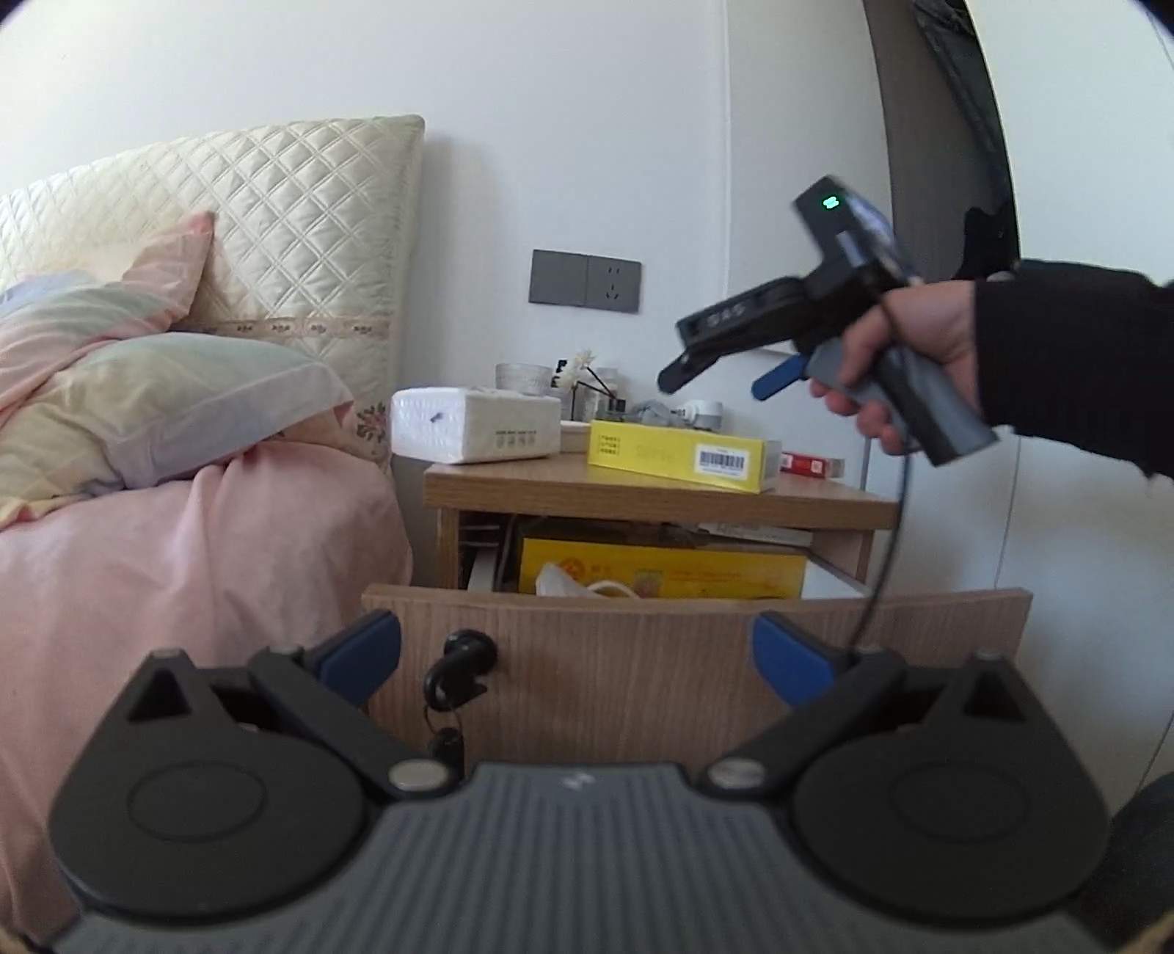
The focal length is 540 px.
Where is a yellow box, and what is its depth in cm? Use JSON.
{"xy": [727, 461], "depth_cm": 40.9}
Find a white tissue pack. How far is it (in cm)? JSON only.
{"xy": [446, 425], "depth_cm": 41.0}
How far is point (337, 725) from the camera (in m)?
0.068
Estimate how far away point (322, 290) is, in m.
0.606
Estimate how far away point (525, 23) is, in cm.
69.0
